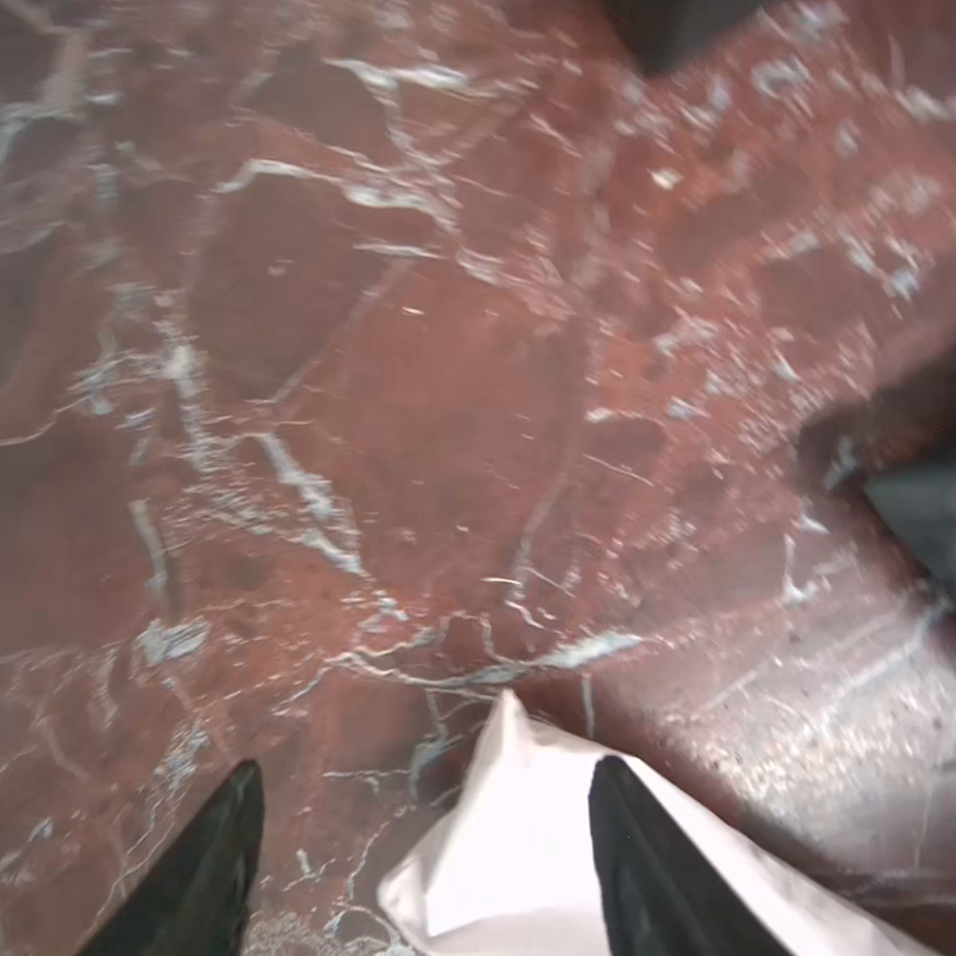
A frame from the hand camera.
What's the spacing between the jaw tips and the pale fabric near column 495, row 884? I need it in inches. -> about 4.0 in
